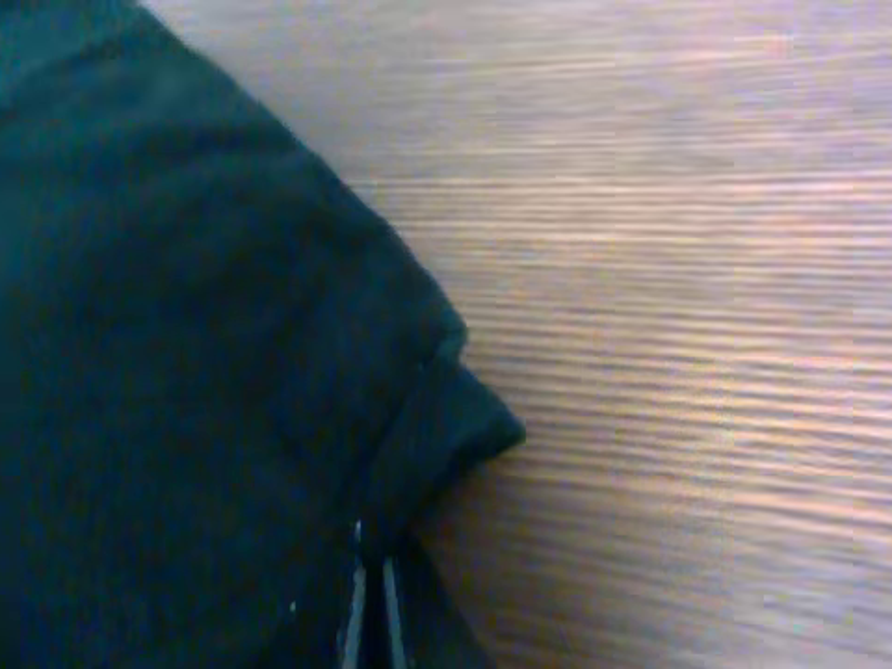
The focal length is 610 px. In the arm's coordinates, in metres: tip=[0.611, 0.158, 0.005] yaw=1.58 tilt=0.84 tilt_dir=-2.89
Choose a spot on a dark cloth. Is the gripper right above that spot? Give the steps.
Dark cloth: at (140, 409)
Going straight down, the gripper lands at: (387, 555)
Gap right in the picture ≈ -0.047 m
Gap up in the picture ≈ 0.026 m
Picture right, in the arm's axes = (cos(yaw), sin(yaw)) = (cos(1.58), sin(1.58)) = (-0.009, 1.000)
Picture up, in the arm's axes = (-sin(yaw), cos(yaw)) = (-1.000, -0.009)
Move = gap right × picture right + gap up × picture up = -0.047 × (-0.009, 1.000) + 0.026 × (-1.000, -0.009) = (-0.026, -0.047) m
New position = tip + move = (0.611, 0.158) + (-0.026, -0.047) = (0.585, 0.111) m
Distance to move = √((-0.026)² + (-0.047)²) = 0.054 m
Lined up (within 0.02 m)? 0.054 ≥ 0.02, so no
